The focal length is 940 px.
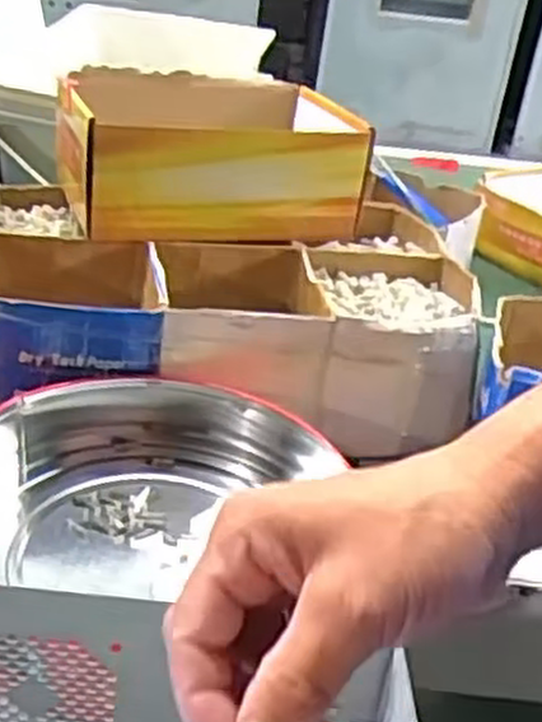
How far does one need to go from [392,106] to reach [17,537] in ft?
4.015

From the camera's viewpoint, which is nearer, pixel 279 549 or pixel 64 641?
pixel 279 549

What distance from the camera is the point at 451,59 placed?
1.590m

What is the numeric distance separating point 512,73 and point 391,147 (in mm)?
249

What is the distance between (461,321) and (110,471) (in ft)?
0.902

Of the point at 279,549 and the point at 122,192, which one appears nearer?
the point at 279,549

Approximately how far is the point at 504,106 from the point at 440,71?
12.5 centimetres

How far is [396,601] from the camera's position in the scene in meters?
0.248

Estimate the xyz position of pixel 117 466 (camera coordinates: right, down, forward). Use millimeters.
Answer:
(-106, 73, 642)

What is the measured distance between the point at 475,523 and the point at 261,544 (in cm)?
5.9

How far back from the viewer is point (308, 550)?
258 millimetres

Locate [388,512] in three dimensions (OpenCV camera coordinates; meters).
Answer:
(0.032, 0.042, 0.260)

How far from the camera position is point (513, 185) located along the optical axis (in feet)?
3.831

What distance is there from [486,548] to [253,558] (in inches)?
2.53

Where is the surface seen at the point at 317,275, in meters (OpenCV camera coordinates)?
(0.038, -0.070, 0.782)

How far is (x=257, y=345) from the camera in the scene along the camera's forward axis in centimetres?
65.7

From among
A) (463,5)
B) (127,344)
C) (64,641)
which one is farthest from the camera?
(463,5)

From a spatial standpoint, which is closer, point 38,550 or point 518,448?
point 518,448

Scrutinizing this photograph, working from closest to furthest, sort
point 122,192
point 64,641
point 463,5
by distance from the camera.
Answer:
point 64,641, point 122,192, point 463,5

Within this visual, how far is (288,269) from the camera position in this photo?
2.540 ft

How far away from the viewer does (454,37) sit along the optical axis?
5.166ft

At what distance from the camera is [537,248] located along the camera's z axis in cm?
108.2

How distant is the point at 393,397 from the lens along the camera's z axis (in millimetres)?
699
